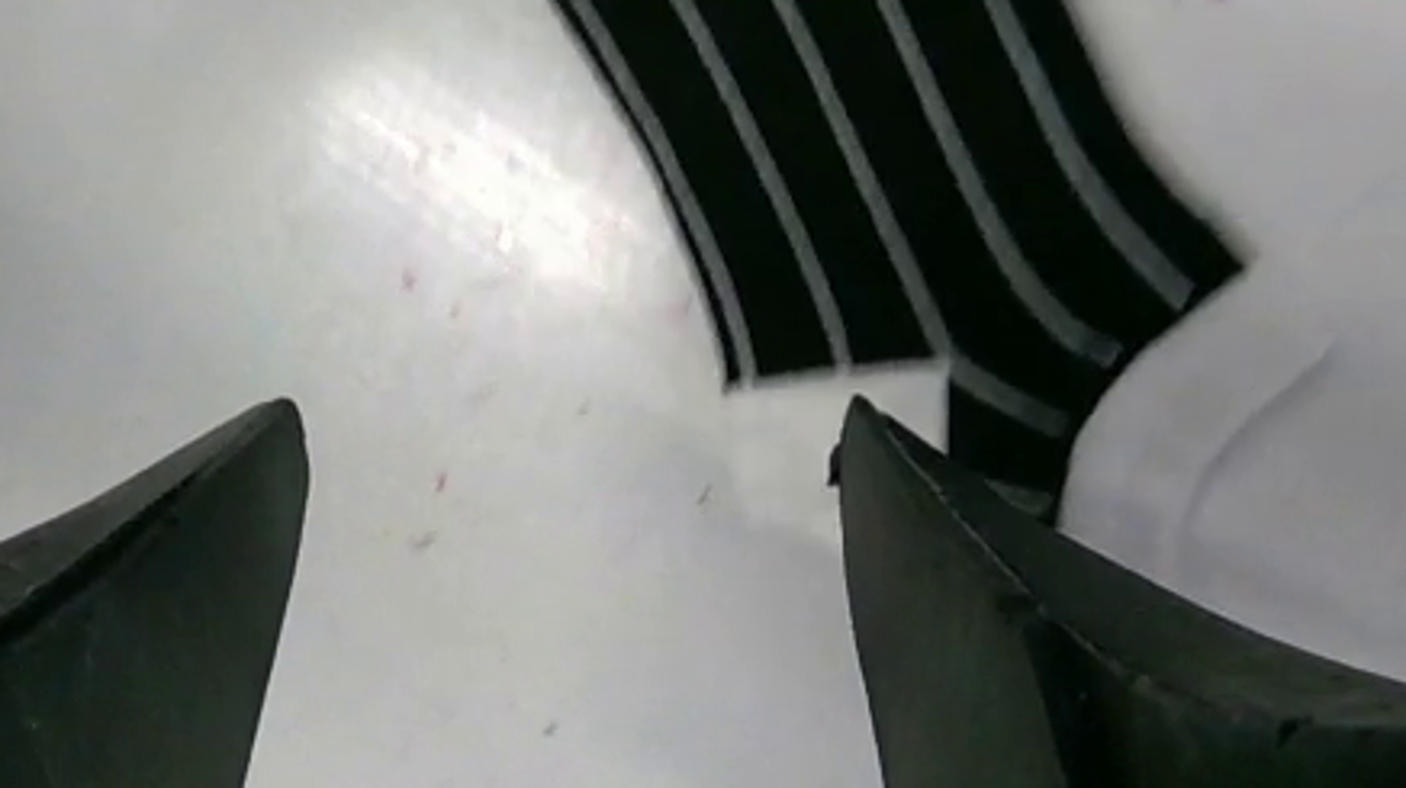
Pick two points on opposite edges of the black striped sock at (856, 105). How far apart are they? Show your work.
True size ≈ 7.8 cm
Edge pixels: (670, 200), (1063, 0)
Size in pixels = √((1063 - 670)² + (200 - 0)²) = 441 px
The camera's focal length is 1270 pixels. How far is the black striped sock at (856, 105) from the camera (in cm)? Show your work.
Distance from the camera = focal length × true size / size in pixels = 1270 × 7.8 / 441 = 22.5 cm
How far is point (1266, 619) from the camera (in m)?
0.225
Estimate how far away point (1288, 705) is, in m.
0.065
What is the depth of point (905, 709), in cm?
11.4
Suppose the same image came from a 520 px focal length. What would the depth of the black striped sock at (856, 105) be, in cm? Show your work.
Distance from the camera = focal length × true size / size in pixels = 520 × 7.8 / 441 = 9.2 cm
